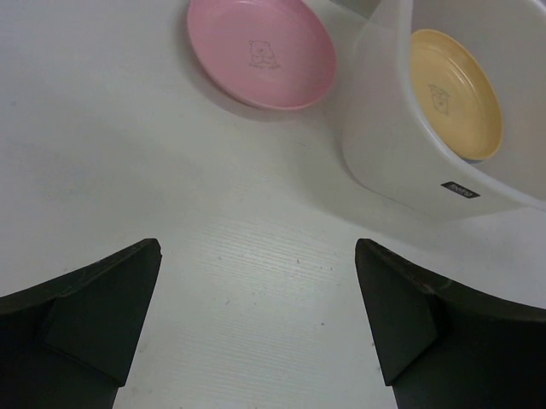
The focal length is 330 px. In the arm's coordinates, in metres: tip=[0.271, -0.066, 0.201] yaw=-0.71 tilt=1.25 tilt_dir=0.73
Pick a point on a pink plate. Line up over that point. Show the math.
Pink plate: pixel (260, 51)
Spot straight below the gripper: (193, 289)
Gap right in the picture ≈ 0.060 m
Gap up in the picture ≈ 0.301 m
Picture right, in the arm's axes = (cos(yaw), sin(yaw)) = (cos(-0.71), sin(-0.71)) = (0.758, -0.652)
Picture up, in the arm's axes = (-sin(yaw), cos(yaw)) = (0.652, 0.758)
Move = gap right × picture right + gap up × picture up = 0.060 × (0.758, -0.652) + 0.301 × (0.652, 0.758) = (0.242, 0.189) m
New position = tip + move = (0.271, -0.066) + (0.242, 0.189) = (0.513, 0.123) m
Distance to move = √(0.242² + 0.189²) = 0.307 m
Lined up to begin with (within 0.02 m)? 0.307 ≥ 0.02, so no
